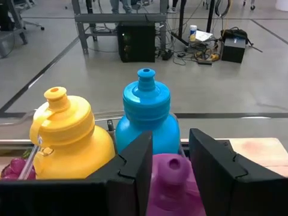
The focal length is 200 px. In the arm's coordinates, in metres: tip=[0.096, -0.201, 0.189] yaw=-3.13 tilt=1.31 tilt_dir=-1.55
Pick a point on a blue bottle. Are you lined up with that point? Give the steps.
Blue bottle: pixel (146, 120)
Going straight down, the gripper lands at: (174, 164)
Offset right in the image: about -0.021 m
Offset up in the image: about 0.065 m
Image right, in the arm's axes = (cos(yaw), sin(yaw)) = (cos(-3.13), sin(-3.13)) = (-1.000, -0.012)
Image up, in the arm's axes = (-sin(yaw), cos(yaw)) = (0.012, -1.000)
Move = offset right * image right + offset up * image up = -0.021 * (-1.000, -0.012) + 0.065 * (0.012, -1.000) = (0.022, -0.065) m
Goal = tip + move = (0.096, -0.201) + (0.022, -0.065) = (0.118, -0.266) m
Length of the move = sqrt(0.022^2 + (-0.065)^2) = 0.069 m
Lined up (within 0.02 m)? 0.069 >= 0.02, so no
